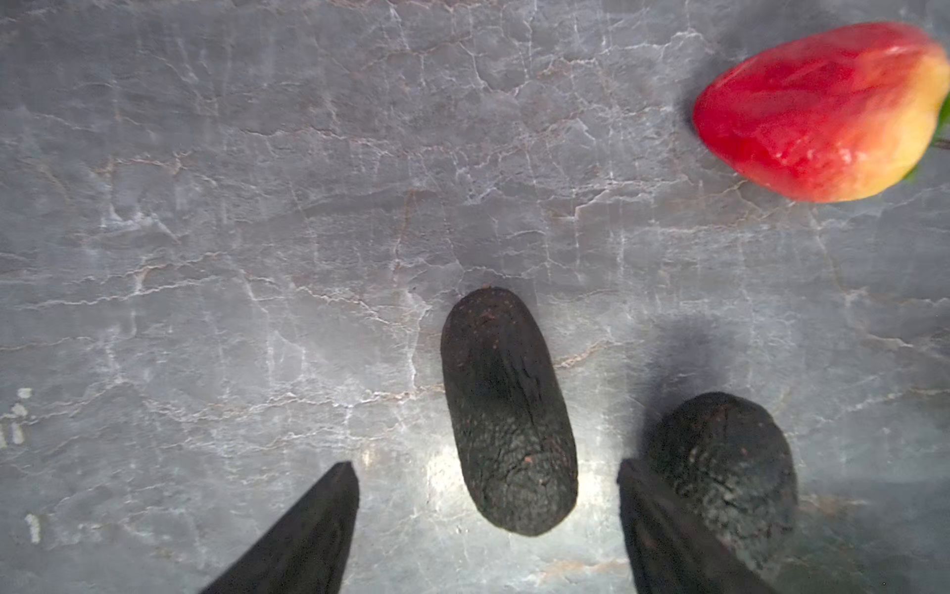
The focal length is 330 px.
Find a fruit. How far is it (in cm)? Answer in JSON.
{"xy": [819, 118], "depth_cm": 11.7}
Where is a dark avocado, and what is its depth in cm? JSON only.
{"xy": [502, 392], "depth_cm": 12.3}
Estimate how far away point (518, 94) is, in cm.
15.4
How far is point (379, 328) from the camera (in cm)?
16.4
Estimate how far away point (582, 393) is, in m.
0.168
